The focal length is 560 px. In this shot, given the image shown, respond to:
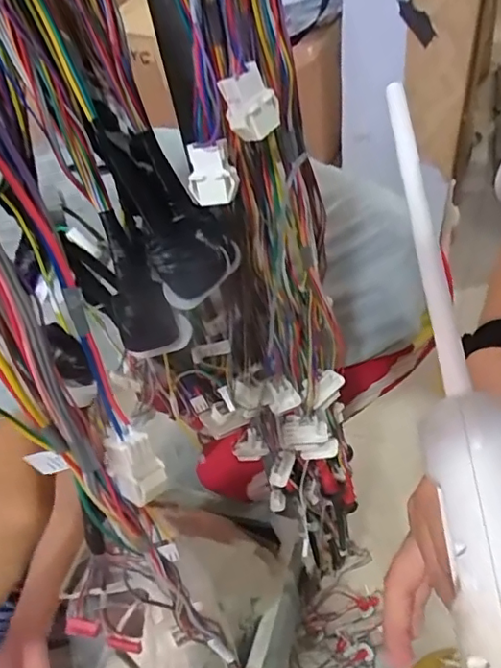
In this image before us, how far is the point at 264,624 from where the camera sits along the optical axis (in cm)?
74.7

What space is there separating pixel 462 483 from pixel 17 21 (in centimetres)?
27.8

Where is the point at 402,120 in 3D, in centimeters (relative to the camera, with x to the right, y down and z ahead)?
(8.7, -11.8, 33.1)

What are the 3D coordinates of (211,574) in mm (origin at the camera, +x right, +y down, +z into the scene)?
(-50, 311, 687)

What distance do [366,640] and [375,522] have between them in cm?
22.5

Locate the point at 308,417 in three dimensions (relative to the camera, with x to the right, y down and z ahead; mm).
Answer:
(56, 82, 525)

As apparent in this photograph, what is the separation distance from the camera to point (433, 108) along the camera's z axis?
1285 millimetres

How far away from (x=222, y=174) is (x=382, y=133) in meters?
1.121

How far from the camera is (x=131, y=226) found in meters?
0.370

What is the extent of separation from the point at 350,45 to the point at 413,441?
85.2 centimetres

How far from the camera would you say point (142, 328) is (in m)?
0.352

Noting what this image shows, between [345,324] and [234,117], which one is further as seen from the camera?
[345,324]

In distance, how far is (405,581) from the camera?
285 millimetres

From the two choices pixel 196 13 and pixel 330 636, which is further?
pixel 330 636

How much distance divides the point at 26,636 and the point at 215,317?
538 millimetres

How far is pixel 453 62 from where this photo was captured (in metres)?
1.236

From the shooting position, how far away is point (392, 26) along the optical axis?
4.210ft

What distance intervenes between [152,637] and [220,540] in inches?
5.86

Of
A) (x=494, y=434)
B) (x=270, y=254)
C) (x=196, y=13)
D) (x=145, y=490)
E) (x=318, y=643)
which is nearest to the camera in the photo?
(x=494, y=434)

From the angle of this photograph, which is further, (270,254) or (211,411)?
(211,411)

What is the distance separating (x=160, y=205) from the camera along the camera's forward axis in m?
0.349

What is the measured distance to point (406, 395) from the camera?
1.064m

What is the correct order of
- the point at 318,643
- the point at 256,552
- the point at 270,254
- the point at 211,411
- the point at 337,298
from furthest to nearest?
1. the point at 318,643
2. the point at 256,552
3. the point at 337,298
4. the point at 211,411
5. the point at 270,254
